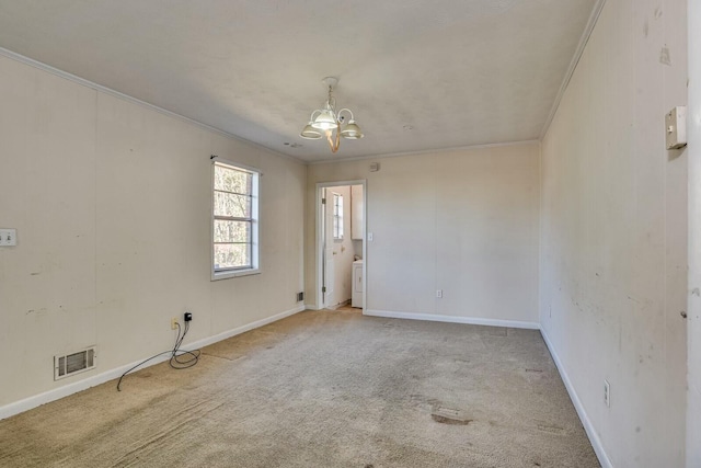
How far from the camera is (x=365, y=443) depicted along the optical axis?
81.7 inches

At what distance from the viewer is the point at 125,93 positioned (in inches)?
120

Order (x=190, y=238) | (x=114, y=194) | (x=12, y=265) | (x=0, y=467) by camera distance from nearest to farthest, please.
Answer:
(x=0, y=467)
(x=12, y=265)
(x=114, y=194)
(x=190, y=238)

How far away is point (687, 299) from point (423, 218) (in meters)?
4.07

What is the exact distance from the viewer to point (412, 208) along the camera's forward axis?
5.16 metres

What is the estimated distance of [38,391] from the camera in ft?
8.27

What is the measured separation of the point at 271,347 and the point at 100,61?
2.92 m

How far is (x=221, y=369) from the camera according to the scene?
321 cm

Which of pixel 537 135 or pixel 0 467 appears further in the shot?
pixel 537 135

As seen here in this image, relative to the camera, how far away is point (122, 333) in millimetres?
3080

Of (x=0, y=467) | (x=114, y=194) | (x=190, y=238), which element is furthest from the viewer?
(x=190, y=238)

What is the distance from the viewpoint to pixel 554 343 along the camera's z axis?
3.38 m

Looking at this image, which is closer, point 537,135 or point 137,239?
point 137,239

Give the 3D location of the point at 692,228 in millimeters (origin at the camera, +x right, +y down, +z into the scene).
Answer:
(977, -16, 1016)

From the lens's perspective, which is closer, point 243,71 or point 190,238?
point 243,71

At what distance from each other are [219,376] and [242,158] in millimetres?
2595

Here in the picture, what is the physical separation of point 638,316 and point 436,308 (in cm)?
370

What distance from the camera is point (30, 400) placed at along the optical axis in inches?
97.0

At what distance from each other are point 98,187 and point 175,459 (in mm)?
2179

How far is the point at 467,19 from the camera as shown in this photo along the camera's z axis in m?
2.01

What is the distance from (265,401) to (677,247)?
2507 mm

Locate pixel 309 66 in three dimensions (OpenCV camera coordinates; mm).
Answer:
(-295, -1204, 2557)

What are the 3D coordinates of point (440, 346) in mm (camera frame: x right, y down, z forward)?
(980, 1223, 3857)
